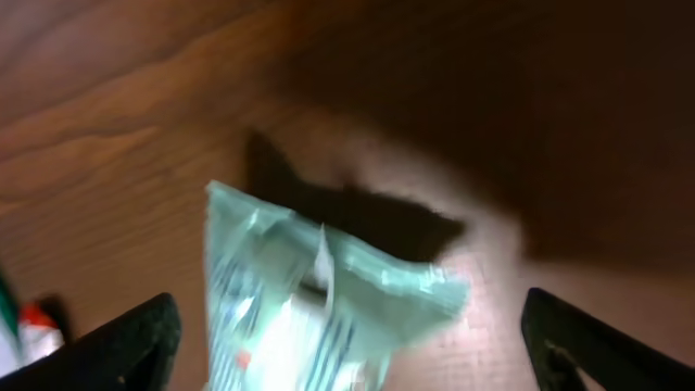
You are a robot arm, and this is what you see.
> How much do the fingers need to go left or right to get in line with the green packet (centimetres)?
0.7 cm left
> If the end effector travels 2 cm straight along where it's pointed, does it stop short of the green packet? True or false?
false
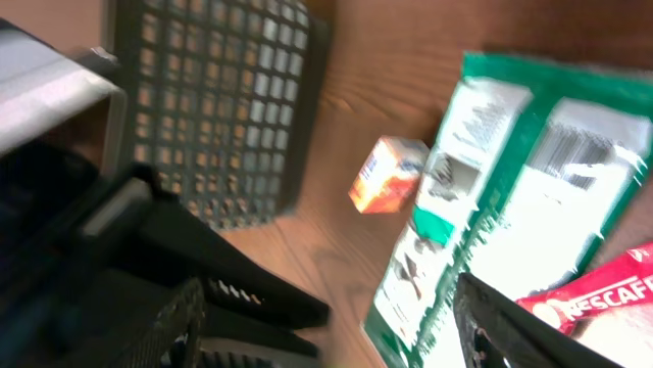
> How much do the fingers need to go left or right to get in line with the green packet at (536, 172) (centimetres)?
13.6 cm right
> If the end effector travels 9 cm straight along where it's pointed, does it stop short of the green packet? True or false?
true
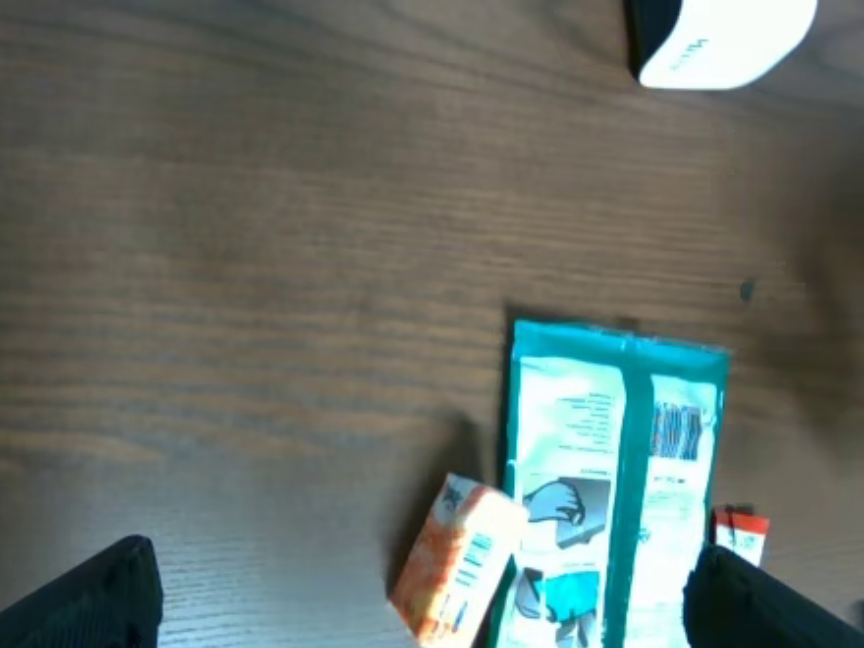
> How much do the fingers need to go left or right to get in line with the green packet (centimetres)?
9.9 cm right
